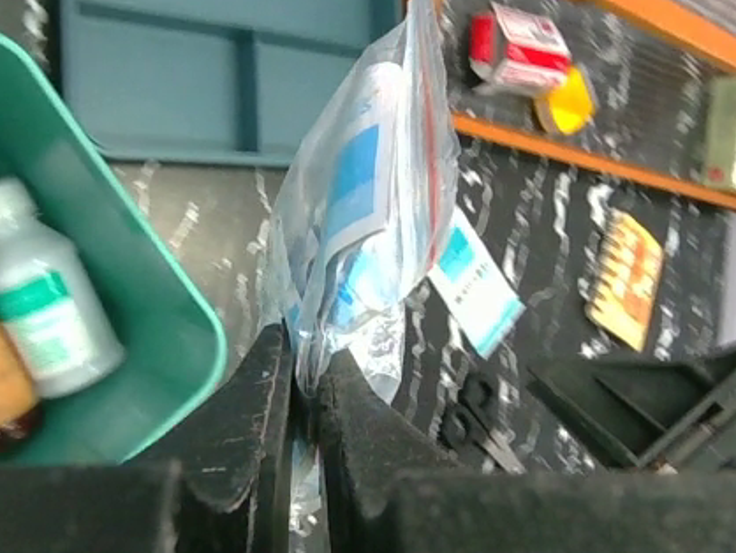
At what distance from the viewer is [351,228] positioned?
0.124m

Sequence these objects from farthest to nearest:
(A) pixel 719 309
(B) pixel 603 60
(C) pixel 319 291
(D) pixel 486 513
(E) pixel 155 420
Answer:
1. (A) pixel 719 309
2. (B) pixel 603 60
3. (E) pixel 155 420
4. (C) pixel 319 291
5. (D) pixel 486 513

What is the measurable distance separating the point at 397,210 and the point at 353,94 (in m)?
0.026

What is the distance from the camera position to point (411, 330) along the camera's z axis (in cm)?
49.4

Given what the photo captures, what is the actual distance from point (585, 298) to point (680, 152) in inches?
8.38

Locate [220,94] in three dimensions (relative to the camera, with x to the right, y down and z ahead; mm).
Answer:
(-86, -107, 397)

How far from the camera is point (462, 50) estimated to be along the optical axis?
0.518 m

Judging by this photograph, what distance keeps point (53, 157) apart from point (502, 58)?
1.137ft

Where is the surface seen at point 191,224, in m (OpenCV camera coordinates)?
(-0.102, -0.030, 0.390)

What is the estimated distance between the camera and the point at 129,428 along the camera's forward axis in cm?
26.6

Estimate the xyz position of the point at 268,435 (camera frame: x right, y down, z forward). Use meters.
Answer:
(-0.013, 0.021, 0.089)

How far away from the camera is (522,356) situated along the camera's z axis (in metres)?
0.568

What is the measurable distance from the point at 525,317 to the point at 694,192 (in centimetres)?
24.6

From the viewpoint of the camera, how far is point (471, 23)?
1.679 feet

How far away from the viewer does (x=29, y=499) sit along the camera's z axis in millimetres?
32

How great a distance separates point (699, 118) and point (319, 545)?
581mm

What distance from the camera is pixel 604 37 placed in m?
0.636

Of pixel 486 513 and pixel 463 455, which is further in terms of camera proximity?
pixel 463 455

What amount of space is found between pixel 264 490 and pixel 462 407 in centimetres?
46.5

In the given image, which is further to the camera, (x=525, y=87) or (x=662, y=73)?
(x=662, y=73)

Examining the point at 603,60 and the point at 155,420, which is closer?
the point at 155,420

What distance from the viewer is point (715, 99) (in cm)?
72.7

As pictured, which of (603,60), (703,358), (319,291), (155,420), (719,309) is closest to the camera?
(319,291)
